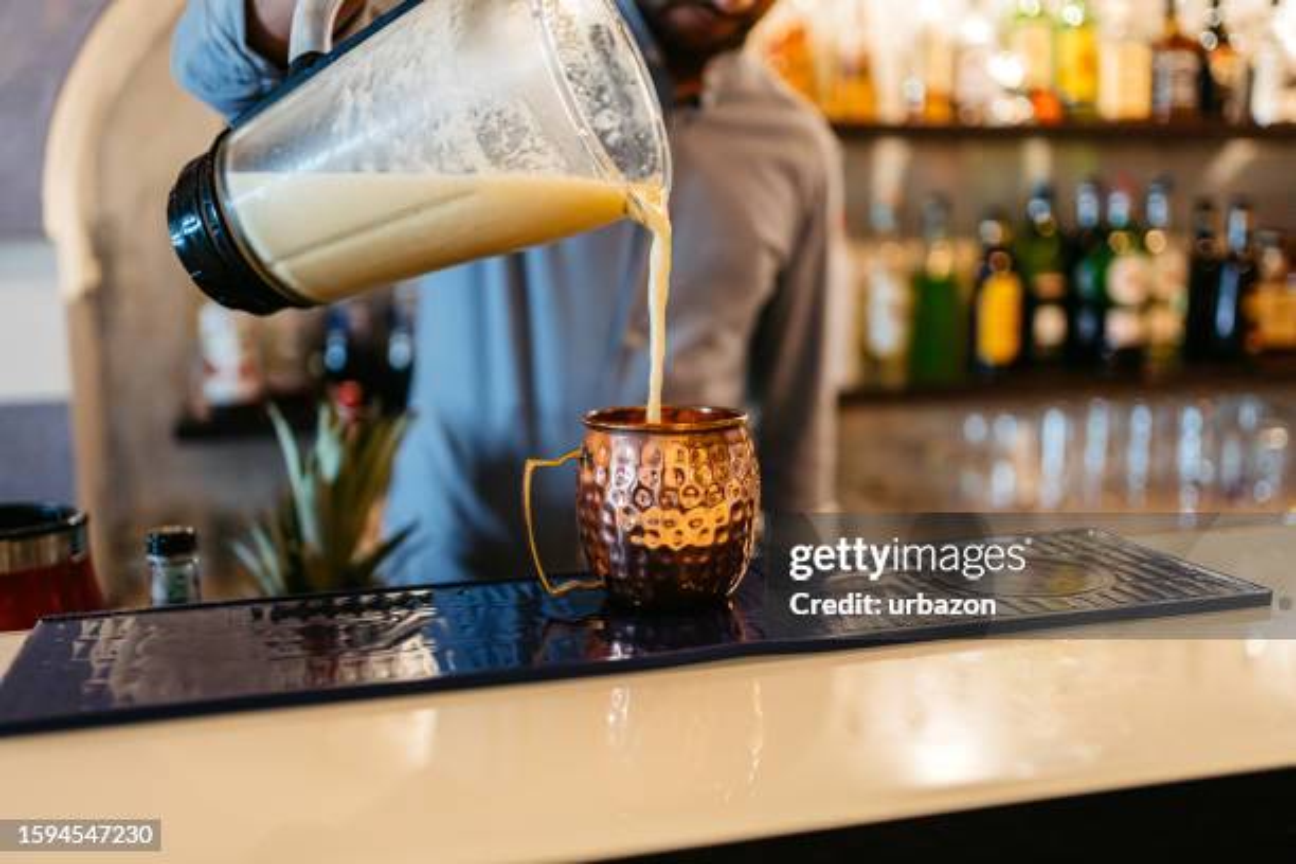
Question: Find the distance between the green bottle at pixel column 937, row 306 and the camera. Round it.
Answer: roughly 2.6 metres

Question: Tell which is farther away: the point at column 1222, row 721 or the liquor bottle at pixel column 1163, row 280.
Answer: the liquor bottle at pixel column 1163, row 280

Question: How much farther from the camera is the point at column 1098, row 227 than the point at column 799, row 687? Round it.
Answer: roughly 1.6 metres

